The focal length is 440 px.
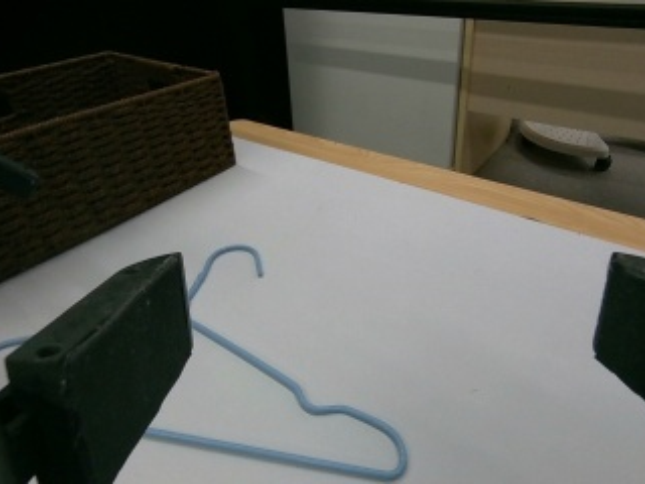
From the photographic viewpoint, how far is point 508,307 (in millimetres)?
337

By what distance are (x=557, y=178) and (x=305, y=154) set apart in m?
1.364

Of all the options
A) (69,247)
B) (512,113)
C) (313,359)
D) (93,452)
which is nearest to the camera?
(93,452)

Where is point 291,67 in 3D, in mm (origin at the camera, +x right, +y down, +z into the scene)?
(-123, -707, 1784)

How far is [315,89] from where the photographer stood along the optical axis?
5.799 feet

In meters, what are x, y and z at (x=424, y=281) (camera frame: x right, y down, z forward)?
(0.088, 0.034, 0.373)

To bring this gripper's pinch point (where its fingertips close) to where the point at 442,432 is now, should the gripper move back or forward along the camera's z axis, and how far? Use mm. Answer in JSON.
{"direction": "forward", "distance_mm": 148}

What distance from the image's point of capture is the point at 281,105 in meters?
1.602

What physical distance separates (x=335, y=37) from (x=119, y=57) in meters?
1.118

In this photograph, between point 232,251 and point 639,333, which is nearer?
point 639,333

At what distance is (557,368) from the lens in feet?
0.944

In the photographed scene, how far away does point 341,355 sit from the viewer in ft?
1.038

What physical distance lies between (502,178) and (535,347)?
4.965 feet

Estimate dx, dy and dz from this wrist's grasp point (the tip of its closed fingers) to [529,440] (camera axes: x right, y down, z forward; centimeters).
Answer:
(10.5, 11.1, 13.8)

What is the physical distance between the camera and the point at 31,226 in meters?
0.427

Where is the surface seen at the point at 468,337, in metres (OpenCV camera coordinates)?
(0.108, 0.071, 0.317)

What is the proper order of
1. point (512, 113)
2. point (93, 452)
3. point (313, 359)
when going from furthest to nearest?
point (512, 113) → point (313, 359) → point (93, 452)

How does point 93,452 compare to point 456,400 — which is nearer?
point 93,452

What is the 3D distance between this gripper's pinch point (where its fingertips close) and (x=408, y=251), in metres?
0.304

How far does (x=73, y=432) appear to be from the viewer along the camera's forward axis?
0.202 feet

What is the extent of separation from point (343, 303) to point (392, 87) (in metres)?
1.370

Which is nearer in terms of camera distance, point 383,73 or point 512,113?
point 512,113

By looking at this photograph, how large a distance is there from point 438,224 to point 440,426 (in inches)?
8.78

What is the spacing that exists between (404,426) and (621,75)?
1315mm

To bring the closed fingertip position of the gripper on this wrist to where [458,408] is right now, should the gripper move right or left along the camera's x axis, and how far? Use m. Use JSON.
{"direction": "right", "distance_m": 0.070}

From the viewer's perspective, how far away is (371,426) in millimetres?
270

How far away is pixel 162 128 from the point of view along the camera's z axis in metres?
0.495
